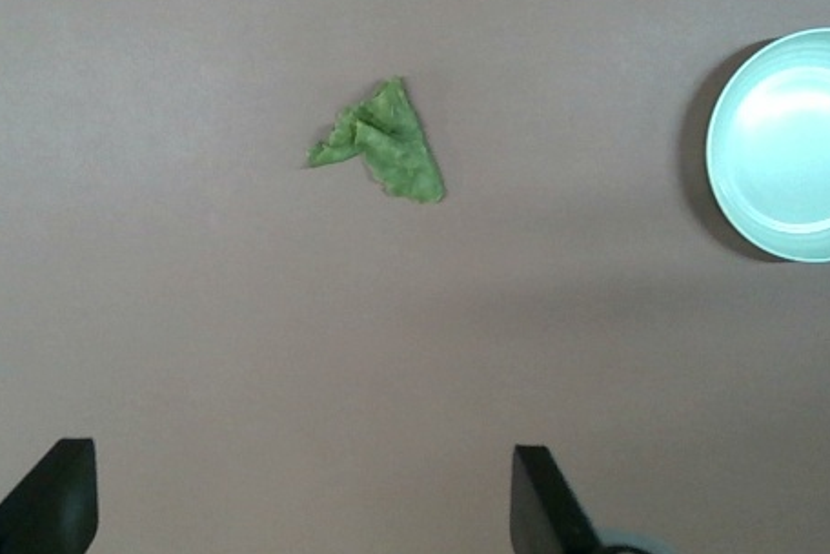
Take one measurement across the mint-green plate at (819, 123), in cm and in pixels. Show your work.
Physical size ≈ 19.8 cm
Edge pixels: (816, 30), (816, 261)
Size in the image = 261 - 30 = 231 px
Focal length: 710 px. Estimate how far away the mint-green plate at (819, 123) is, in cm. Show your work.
Distance from the camera = focal length * physical size / size in the image = 710 * 19.8 / 231 = 60.9 cm
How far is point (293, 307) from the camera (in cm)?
63.1
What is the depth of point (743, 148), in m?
0.615
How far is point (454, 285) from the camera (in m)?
0.630
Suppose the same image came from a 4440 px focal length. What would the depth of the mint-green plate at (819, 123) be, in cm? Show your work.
Distance from the camera = focal length * physical size / size in the image = 4440 * 19.8 / 231 = 380.6 cm
